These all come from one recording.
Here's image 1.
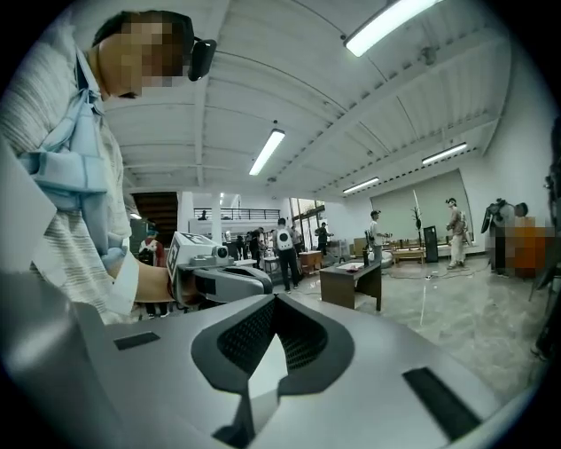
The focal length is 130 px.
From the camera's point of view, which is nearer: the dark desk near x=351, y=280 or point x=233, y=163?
dark desk near x=351, y=280
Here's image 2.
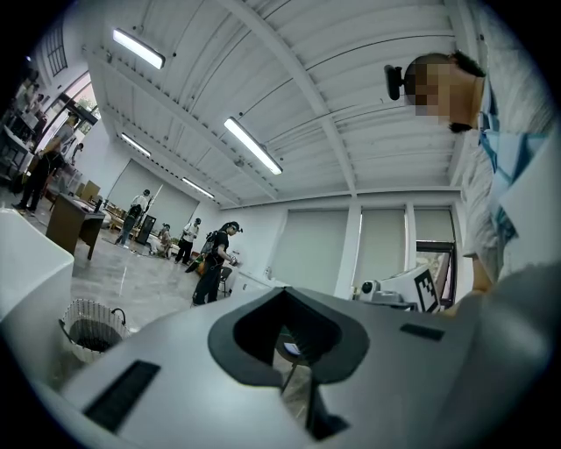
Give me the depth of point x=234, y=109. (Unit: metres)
1.58
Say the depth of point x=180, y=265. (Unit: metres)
3.55
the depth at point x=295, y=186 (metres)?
3.05
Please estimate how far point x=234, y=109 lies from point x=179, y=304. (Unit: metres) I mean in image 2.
3.09
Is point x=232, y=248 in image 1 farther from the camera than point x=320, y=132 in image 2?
Yes.
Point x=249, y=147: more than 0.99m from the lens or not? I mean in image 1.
Yes.
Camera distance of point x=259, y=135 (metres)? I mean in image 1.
2.00
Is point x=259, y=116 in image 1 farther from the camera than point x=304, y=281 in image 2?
No.
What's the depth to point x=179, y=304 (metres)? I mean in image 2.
1.57
